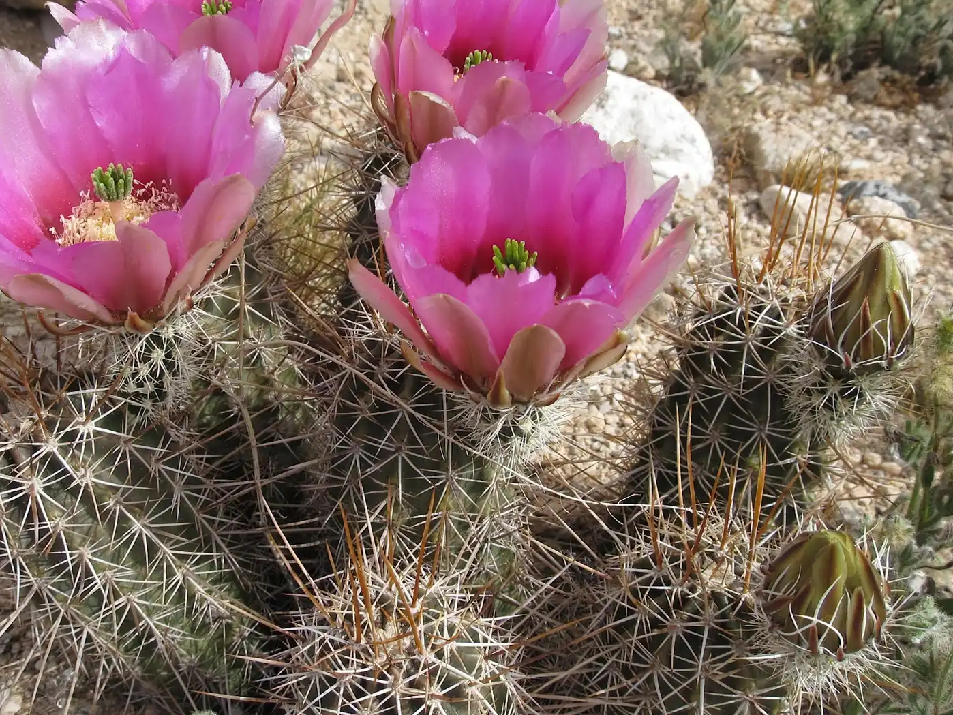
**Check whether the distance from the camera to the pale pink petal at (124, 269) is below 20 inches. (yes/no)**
Yes.

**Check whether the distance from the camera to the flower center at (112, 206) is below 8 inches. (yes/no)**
No.

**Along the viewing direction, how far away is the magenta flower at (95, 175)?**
10.6 inches.

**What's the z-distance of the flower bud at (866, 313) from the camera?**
10.9 inches.

